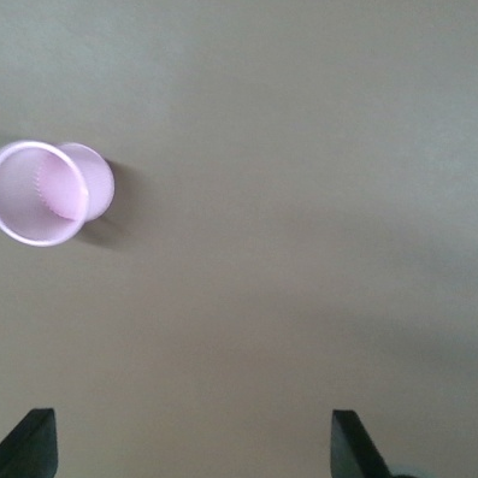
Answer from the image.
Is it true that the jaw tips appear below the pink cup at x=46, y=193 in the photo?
yes
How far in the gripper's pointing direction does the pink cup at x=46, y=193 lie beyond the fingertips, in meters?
0.333
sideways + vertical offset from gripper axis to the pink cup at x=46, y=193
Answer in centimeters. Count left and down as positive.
(+17.6, -10.6)
